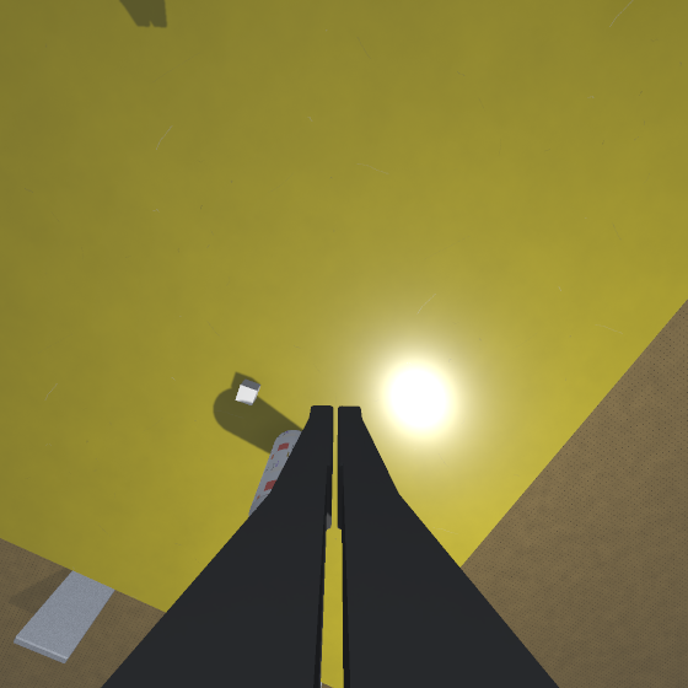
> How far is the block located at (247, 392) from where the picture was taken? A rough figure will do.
~42 cm
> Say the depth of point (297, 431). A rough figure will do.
~45 cm
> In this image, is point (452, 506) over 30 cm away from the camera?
yep
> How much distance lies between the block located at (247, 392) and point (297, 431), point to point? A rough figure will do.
~8 cm
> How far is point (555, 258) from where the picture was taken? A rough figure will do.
~41 cm
